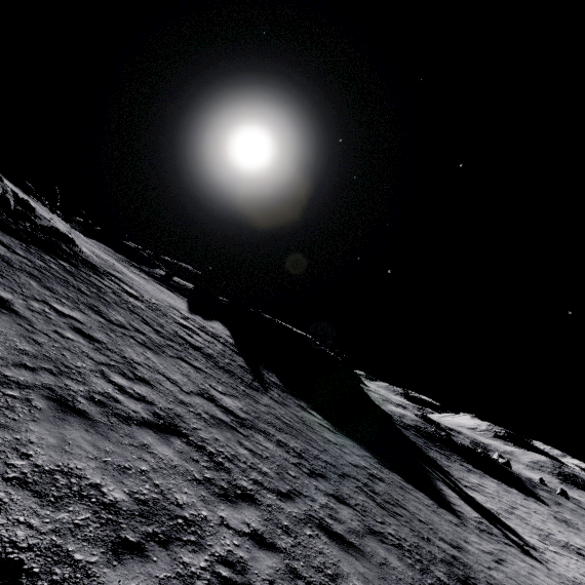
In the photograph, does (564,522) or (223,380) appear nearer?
(223,380)

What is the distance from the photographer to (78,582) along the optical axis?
3.36 meters

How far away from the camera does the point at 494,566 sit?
10893mm

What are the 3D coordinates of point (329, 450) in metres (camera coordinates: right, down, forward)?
(1.51, 6.25, 12.87)

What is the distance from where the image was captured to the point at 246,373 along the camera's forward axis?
56.4 feet

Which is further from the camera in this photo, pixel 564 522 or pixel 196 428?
pixel 564 522

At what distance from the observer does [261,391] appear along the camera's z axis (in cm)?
1526

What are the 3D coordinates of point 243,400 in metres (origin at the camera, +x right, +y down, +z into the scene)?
(-1.79, 4.07, 12.33)

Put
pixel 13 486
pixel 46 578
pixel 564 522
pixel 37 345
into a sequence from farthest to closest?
pixel 564 522
pixel 37 345
pixel 13 486
pixel 46 578

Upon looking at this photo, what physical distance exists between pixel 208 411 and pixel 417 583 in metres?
6.40

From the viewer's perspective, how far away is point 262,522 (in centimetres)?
596

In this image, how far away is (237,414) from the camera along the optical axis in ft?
34.8

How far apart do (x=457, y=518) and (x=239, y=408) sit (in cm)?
1141

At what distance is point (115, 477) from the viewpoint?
4977 mm

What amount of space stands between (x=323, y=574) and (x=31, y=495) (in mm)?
4646

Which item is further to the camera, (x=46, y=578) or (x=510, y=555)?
(x=510, y=555)

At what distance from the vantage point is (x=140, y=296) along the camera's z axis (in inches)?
782

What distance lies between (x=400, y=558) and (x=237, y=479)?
14.9ft

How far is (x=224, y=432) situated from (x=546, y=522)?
33375 millimetres

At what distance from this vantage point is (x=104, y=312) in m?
12.5

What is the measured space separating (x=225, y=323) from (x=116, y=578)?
1084 inches

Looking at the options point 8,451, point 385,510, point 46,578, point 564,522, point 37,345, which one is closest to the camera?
point 46,578

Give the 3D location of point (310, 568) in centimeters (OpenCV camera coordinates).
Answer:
(32, 469, 553)
